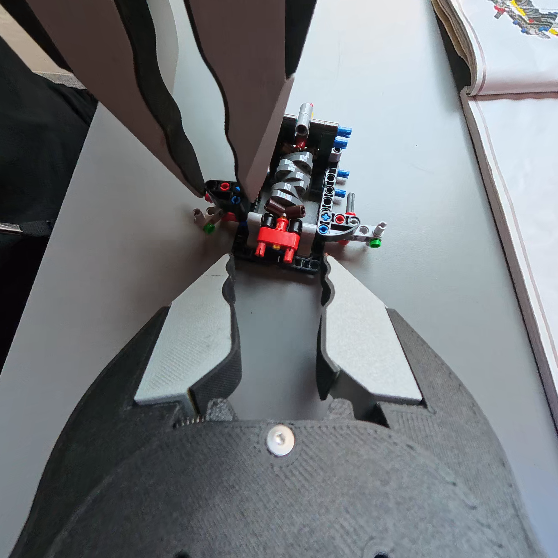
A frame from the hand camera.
(1) How far does the spot at pixel [135, 126] lie from the point of view of this shot, in inches? Digits only.
Solution: 3.5
(2) How much farther from the camera is the grey counter located at [392, 90] than the spot at pixel [237, 217], in inches? Digits only.
Solution: 1.9
(3) am i right that the spot at pixel [17, 322] is further from camera than the spot at pixel [233, 176]
Solution: Yes
